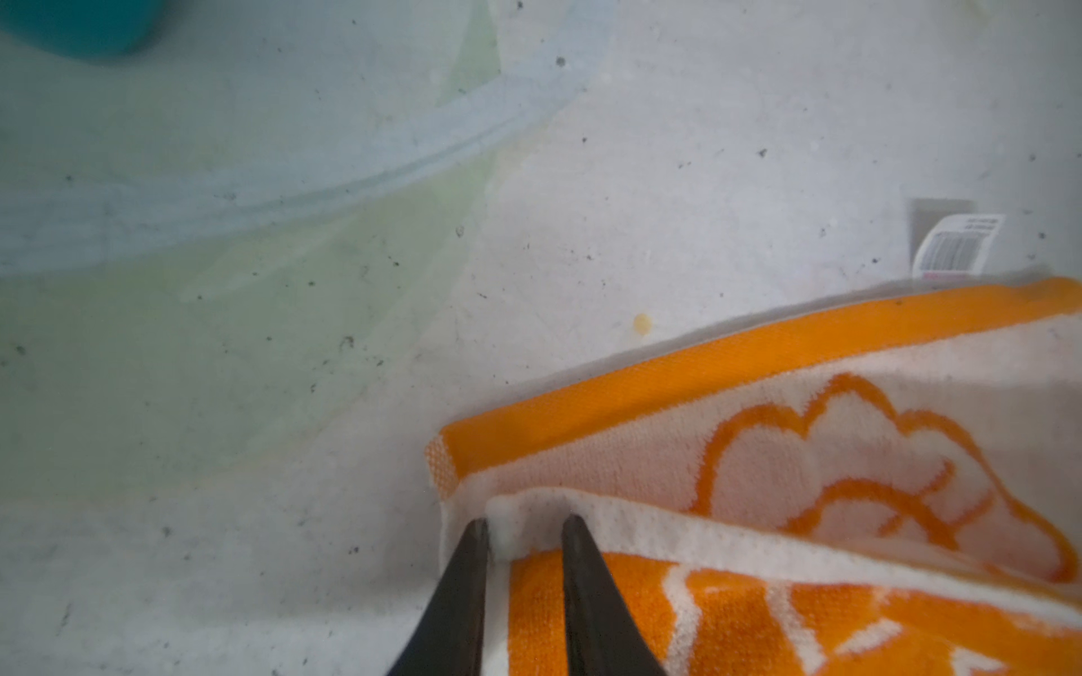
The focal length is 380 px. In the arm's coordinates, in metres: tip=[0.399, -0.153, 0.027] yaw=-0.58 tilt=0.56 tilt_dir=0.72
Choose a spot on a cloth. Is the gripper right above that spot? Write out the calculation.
Cloth: at (820, 480)
Where the gripper would land: (520, 534)
Gap right in the picture: about 0.099 m
Gap up in the picture: about 0.005 m
Picture right, in the arm's axes = (cos(yaw), sin(yaw)) = (cos(-0.58), sin(-0.58)) = (0.836, -0.548)
Picture up, in the arm's axes = (-sin(yaw), cos(yaw)) = (0.548, 0.836)
Move = gap right * picture right + gap up * picture up = 0.099 * (0.836, -0.548) + 0.005 * (0.548, 0.836) = (0.086, -0.050) m
New position = tip + move = (0.399, -0.153) + (0.086, -0.050) = (0.485, -0.203) m
Length of the move = sqrt(0.086^2 + (-0.050)^2) = 0.099 m
Lined up (within 0.02 m)? 0.099 >= 0.02, so no
